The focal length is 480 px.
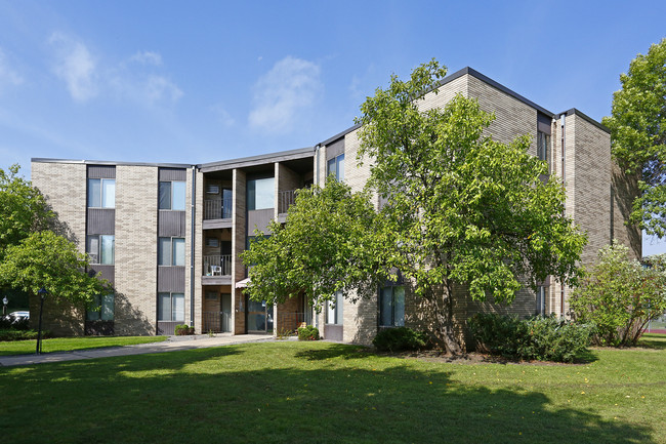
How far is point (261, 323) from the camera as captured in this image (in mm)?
27250

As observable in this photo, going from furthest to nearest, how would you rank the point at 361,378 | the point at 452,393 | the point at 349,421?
the point at 361,378
the point at 452,393
the point at 349,421

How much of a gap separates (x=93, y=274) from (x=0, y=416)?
68.6 ft

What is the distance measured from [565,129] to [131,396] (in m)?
19.8

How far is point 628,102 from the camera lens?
27062 mm

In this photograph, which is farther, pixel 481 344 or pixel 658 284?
pixel 658 284

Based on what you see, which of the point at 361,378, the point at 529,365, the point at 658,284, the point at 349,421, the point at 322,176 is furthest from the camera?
the point at 322,176

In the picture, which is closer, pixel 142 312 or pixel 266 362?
pixel 266 362

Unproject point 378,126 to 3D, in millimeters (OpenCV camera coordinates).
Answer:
(1346, -2812, 14094)

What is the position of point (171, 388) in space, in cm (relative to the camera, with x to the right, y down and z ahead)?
(-338, 348, 1000)

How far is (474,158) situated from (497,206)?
5.23ft

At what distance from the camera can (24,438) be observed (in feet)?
21.0

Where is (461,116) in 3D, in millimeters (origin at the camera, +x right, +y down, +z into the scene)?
(3534, -2900, 13125)

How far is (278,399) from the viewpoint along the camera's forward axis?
8.94 meters

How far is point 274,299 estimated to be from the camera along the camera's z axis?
14984mm

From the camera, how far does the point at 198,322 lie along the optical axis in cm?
2684

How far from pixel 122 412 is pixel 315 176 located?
17.5 m

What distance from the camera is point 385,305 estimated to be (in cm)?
1938

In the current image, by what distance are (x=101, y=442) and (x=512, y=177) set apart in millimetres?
10883

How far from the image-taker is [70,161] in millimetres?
27172

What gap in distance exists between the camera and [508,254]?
42.8ft

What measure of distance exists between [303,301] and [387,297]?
8553 millimetres
